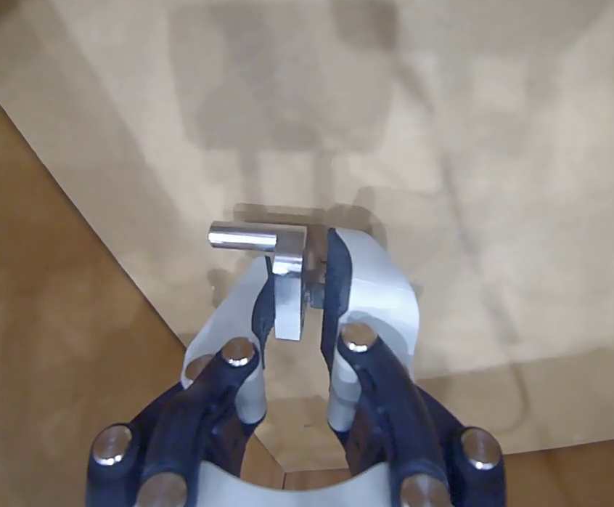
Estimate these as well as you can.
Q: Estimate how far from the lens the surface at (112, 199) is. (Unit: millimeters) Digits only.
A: 140
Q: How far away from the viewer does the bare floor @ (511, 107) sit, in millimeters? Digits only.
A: 105
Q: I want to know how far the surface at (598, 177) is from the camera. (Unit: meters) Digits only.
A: 0.111
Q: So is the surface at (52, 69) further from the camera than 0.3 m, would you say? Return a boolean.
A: False
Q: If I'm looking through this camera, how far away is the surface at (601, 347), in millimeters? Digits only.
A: 147
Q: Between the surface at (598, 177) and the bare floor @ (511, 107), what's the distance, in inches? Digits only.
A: 1.6
